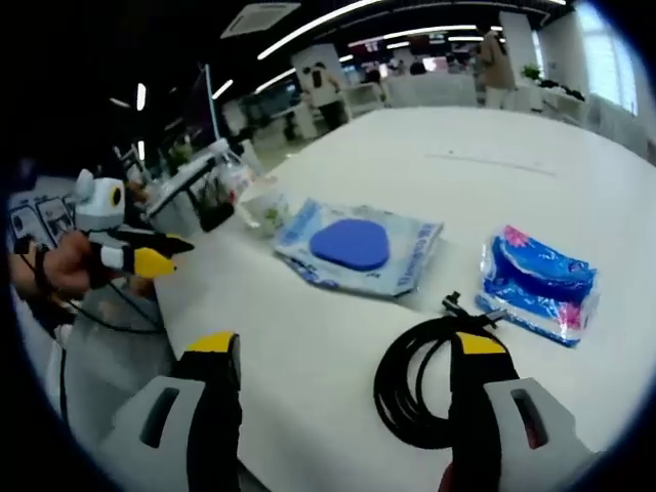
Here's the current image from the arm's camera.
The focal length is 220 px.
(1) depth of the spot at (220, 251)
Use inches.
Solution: It's about 14.6 in away.
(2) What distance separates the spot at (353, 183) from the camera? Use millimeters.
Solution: The depth is 396 mm.
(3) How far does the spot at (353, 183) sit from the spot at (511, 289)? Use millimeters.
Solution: Best guess: 317 mm.
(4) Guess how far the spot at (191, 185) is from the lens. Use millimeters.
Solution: It's about 432 mm away.
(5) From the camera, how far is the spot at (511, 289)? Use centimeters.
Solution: Roughly 14.8 cm.
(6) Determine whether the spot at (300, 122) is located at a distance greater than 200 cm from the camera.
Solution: yes
